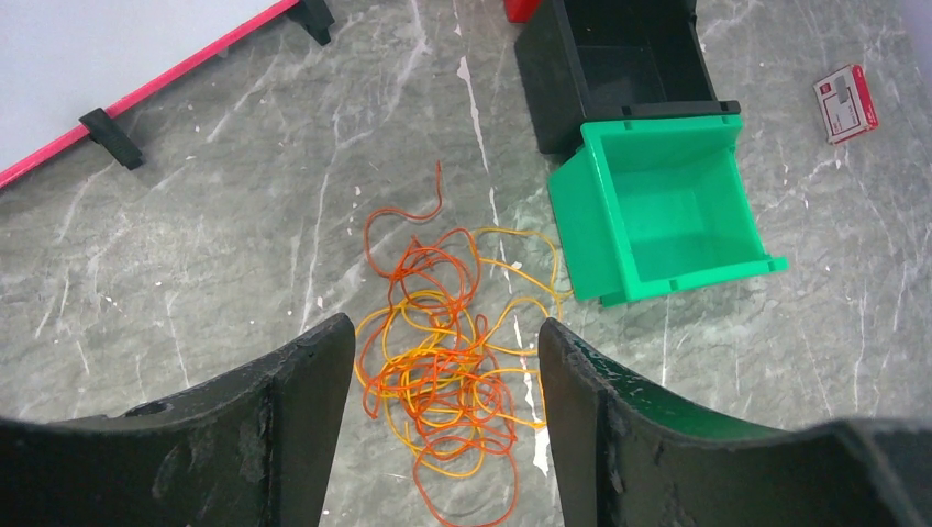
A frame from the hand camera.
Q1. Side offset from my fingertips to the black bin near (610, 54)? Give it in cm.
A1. I'd say 13.5 cm right.

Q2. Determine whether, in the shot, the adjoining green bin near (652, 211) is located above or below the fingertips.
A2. In the shot, the adjoining green bin near (652, 211) is above the fingertips.

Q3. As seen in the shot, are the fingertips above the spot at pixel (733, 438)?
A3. Yes.

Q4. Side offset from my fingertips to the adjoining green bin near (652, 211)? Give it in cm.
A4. I'd say 16.6 cm right.

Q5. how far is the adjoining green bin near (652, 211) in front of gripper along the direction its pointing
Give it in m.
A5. Something like 0.216 m.

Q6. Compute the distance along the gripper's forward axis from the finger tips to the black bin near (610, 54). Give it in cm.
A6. Around 34.2 cm to go.

